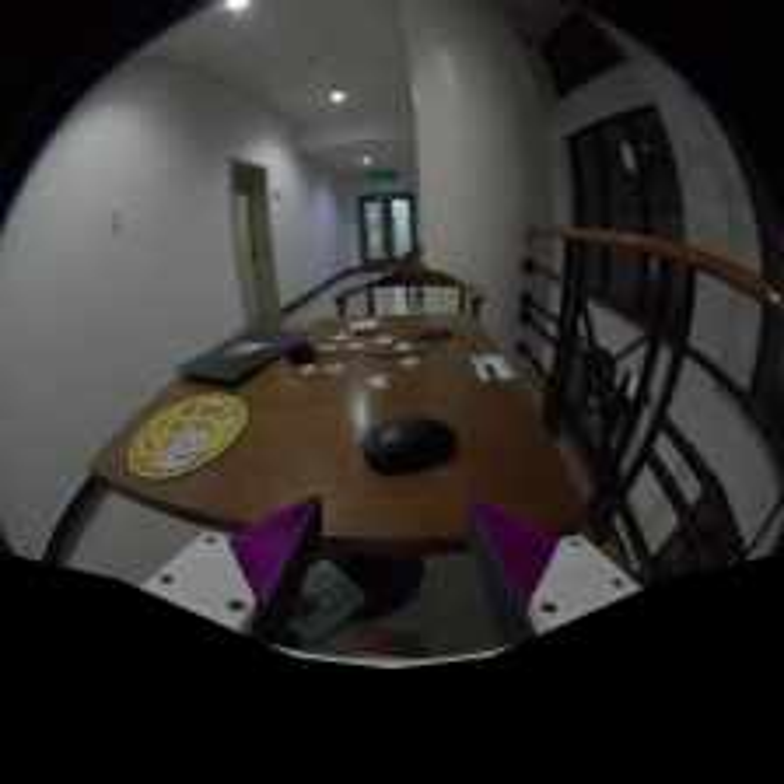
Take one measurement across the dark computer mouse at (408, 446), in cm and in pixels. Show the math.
Actual size ≈ 10.5 cm
Endpoints: (362, 446), (456, 446)
Apparent size = 456 - 362 = 94 px
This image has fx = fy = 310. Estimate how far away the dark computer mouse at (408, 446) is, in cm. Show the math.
Depth = focal length * actual size / apparent size = 310 * 10.5 / 94 = 34.6 cm
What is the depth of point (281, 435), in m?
0.39
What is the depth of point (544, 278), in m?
1.57
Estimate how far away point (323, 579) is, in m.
0.81
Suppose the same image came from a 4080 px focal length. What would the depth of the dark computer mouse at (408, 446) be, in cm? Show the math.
Depth = focal length * actual size / apparent size = 4080 * 10.5 / 94 = 455.7 cm
